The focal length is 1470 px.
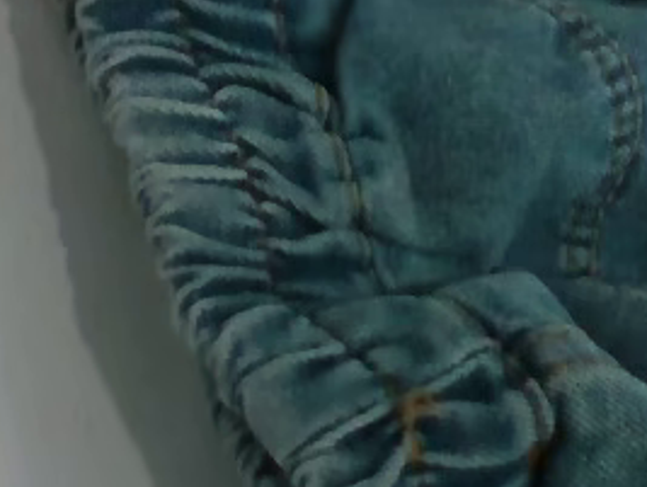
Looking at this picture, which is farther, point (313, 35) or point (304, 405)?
point (313, 35)

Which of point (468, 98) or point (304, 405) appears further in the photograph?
point (468, 98)

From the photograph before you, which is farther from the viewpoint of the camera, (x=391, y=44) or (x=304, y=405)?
(x=391, y=44)

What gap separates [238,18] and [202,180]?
0.116 feet

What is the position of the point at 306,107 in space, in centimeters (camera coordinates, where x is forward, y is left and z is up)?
(26.7, 0.3, 2.4)

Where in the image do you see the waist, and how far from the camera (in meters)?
(328,400), 0.232 meters

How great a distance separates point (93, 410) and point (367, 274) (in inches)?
2.07

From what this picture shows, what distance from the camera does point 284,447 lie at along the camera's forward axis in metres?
0.23

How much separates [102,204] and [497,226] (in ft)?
0.24

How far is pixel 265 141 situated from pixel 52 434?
6.3cm

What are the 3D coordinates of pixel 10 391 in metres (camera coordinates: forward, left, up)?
(0.237, 0.050, -0.024)

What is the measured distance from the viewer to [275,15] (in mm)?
274

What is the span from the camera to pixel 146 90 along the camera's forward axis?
254mm

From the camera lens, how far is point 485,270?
26.9 cm

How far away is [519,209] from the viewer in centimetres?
27.7

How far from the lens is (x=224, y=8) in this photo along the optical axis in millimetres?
268

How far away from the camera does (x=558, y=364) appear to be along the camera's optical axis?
0.25 meters

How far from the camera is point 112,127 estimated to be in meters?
0.25
